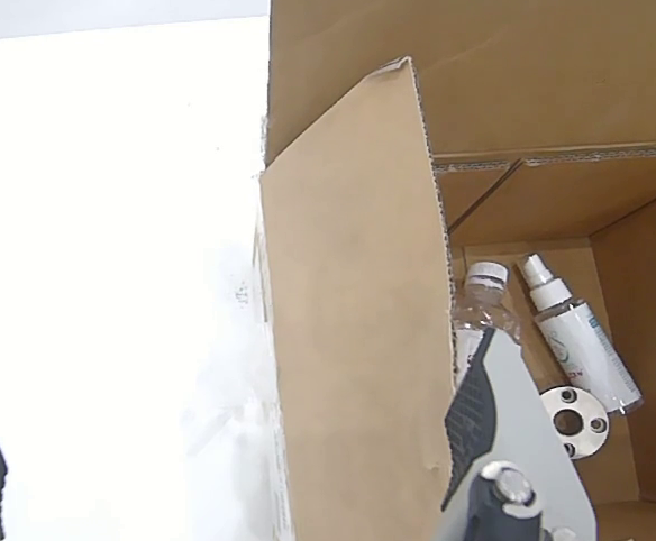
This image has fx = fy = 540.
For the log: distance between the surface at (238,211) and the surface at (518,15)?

0.278 m

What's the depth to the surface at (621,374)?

0.457 m

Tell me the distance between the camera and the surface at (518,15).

0.267 m

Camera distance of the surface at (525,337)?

0.485 m

